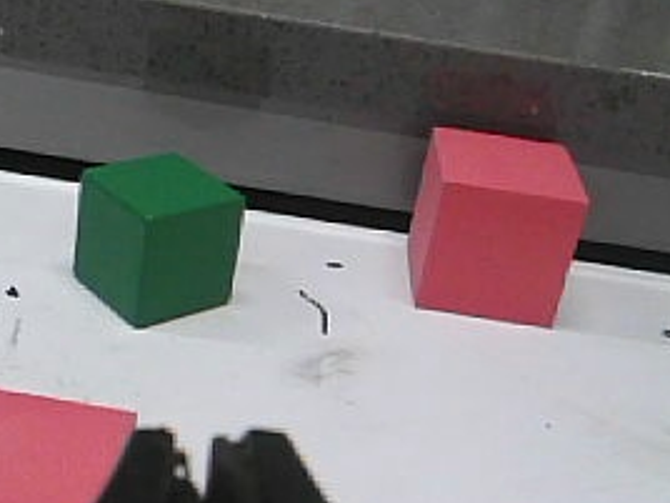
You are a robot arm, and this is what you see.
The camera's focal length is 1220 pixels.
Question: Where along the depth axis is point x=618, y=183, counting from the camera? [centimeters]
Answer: 58.4 cm

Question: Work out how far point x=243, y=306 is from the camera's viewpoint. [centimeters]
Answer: 50.5 cm

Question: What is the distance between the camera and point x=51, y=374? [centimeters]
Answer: 43.8 cm

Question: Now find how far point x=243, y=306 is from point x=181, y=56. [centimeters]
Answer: 12.8 cm

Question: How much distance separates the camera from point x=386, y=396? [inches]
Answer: 18.3 in

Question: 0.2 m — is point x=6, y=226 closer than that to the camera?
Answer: Nope

